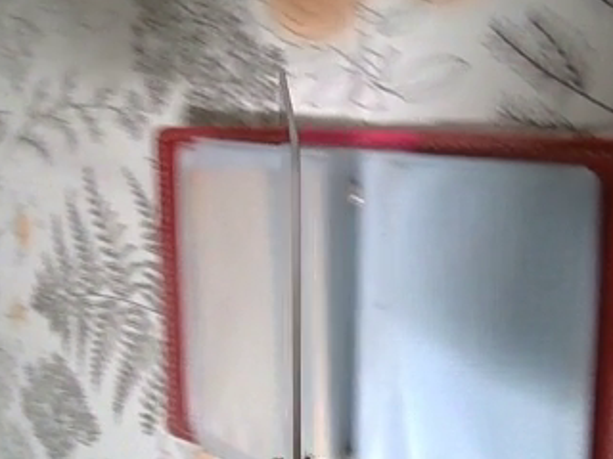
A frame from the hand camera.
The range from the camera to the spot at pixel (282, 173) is 19.6 cm.
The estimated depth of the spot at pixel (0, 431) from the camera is 38.9 cm.
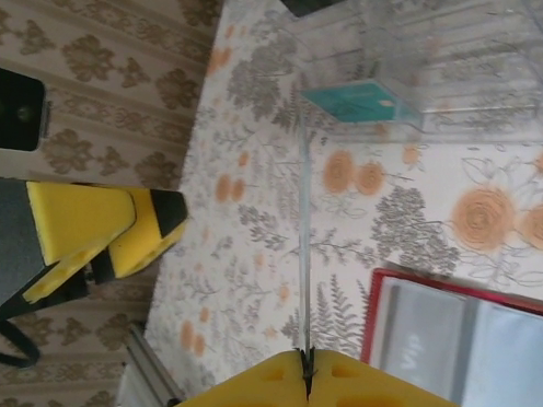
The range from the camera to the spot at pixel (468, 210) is 27.5 cm.
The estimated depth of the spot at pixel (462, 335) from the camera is 25.2 cm.
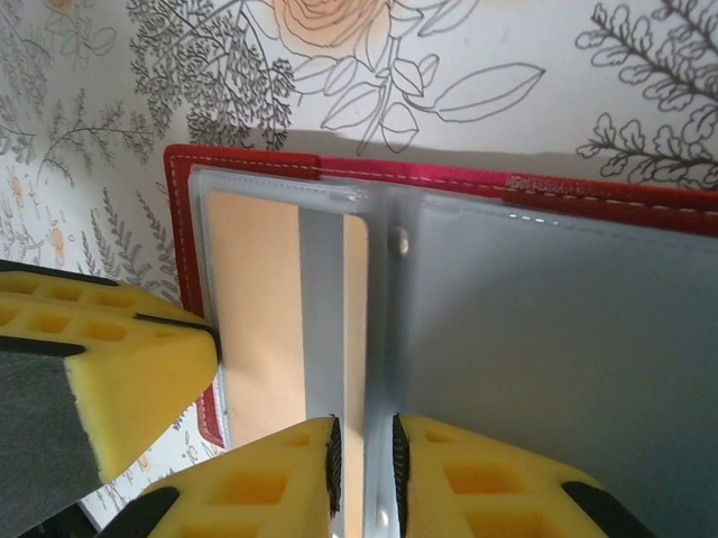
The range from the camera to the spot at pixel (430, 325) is 8.8 cm.
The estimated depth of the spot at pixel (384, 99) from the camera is 9.2 cm.
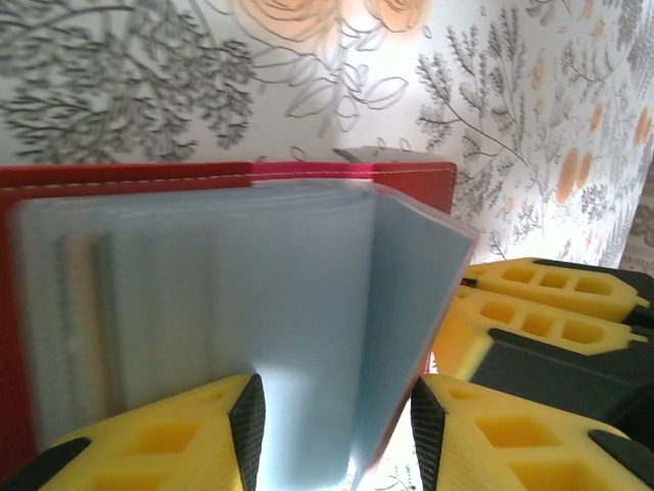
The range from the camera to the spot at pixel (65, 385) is 7.3 cm.
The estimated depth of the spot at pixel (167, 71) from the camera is 7.8 cm.
